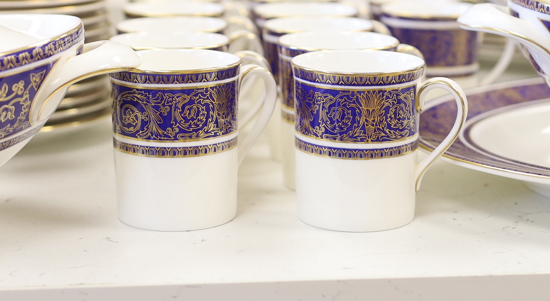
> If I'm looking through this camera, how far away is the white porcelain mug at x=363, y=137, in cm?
approx. 51.4 centimetres
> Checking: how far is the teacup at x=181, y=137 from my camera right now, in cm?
approx. 51.7 centimetres
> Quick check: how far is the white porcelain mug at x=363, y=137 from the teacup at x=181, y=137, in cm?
approx. 10.0 centimetres
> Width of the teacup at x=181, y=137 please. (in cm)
approx. 7.6 centimetres
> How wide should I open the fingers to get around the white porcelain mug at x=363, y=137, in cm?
approx. 8.6 centimetres
